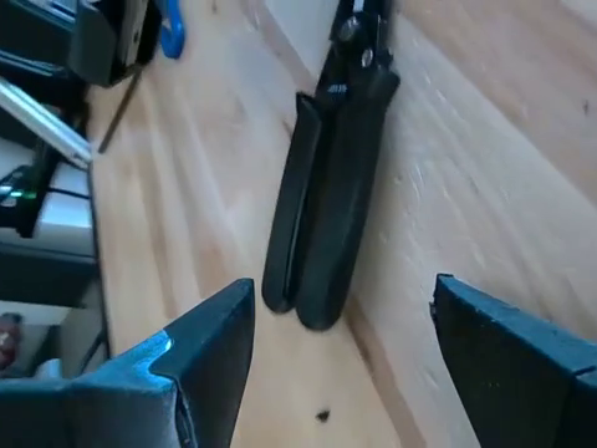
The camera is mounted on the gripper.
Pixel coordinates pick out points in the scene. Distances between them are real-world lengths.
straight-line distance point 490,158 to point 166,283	0.221 m.
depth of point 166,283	0.273 m.
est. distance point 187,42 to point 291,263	0.217 m.
